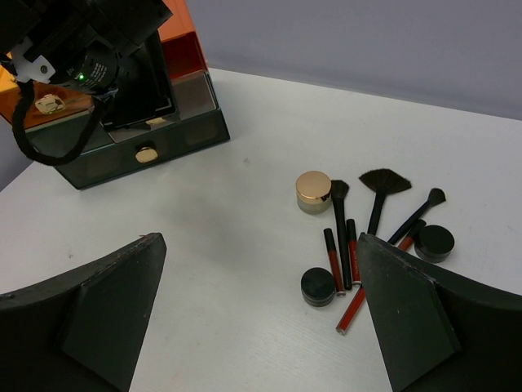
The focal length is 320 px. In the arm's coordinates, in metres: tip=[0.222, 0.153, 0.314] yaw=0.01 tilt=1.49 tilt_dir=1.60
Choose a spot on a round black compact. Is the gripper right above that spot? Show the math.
Round black compact: at (318, 283)
Where the gripper would land: (300, 360)
Gap right in the image: about 0.031 m
Gap up in the image: about 0.086 m
Image right, in the arm's axes = (cos(yaw), sin(yaw)) = (cos(0.01), sin(0.01)) = (1.000, 0.010)
Image up, in the arm's axes = (-sin(yaw), cos(yaw)) = (-0.010, 1.000)
Move = gap right * image right + gap up * image up = 0.031 * (1.000, 0.010) + 0.086 * (-0.010, 1.000) = (0.030, 0.086) m
Target = tip + move = (0.222, 0.153) + (0.030, 0.086) = (0.252, 0.239) m
Length of the move = sqrt(0.030^2 + 0.086^2) = 0.091 m
Lined up (within 0.02 m)? 0.091 >= 0.02, so no
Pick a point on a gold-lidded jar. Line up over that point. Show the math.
Gold-lidded jar: at (314, 184)
Where the gripper would land: (300, 360)
Gap right in the image: about 0.040 m
Gap up in the image: about 0.242 m
Image right, in the arm's axes = (cos(yaw), sin(yaw)) = (cos(0.01), sin(0.01)) = (1.000, 0.010)
Image up, in the arm's axes = (-sin(yaw), cos(yaw)) = (-0.010, 1.000)
Move = gap right * image right + gap up * image up = 0.040 * (1.000, 0.010) + 0.242 * (-0.010, 1.000) = (0.038, 0.242) m
Target = tip + move = (0.222, 0.153) + (0.038, 0.242) = (0.260, 0.395) m
Length of the move = sqrt(0.038^2 + 0.242^2) = 0.245 m
Lined up already (within 0.02 m)? 0.245 >= 0.02, so no
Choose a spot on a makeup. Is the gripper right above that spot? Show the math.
Makeup: at (329, 234)
Where the gripper would land: (300, 360)
Gap right in the image: about 0.055 m
Gap up in the image: about 0.170 m
Image right, in the arm's axes = (cos(yaw), sin(yaw)) = (cos(0.01), sin(0.01)) = (1.000, 0.010)
Image up, in the arm's axes = (-sin(yaw), cos(yaw)) = (-0.010, 1.000)
Move = gap right * image right + gap up * image up = 0.055 * (1.000, 0.010) + 0.170 * (-0.010, 1.000) = (0.053, 0.171) m
Target = tip + move = (0.222, 0.153) + (0.053, 0.171) = (0.275, 0.324) m
Length of the move = sqrt(0.053^2 + 0.171^2) = 0.179 m
Lined up (within 0.02 m)? 0.179 >= 0.02, so no
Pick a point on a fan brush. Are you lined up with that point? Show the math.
Fan brush: at (383, 181)
Where the gripper would land: (300, 360)
Gap right in the image: about 0.156 m
Gap up in the image: about 0.264 m
Image right, in the arm's axes = (cos(yaw), sin(yaw)) = (cos(0.01), sin(0.01)) = (1.000, 0.010)
Image up, in the arm's axes = (-sin(yaw), cos(yaw)) = (-0.010, 1.000)
Move = gap right * image right + gap up * image up = 0.156 * (1.000, 0.010) + 0.264 * (-0.010, 1.000) = (0.153, 0.266) m
Target = tip + move = (0.222, 0.153) + (0.153, 0.266) = (0.375, 0.419) m
Length of the move = sqrt(0.153^2 + 0.266^2) = 0.307 m
Lined up (within 0.02 m)? 0.307 >= 0.02, so no
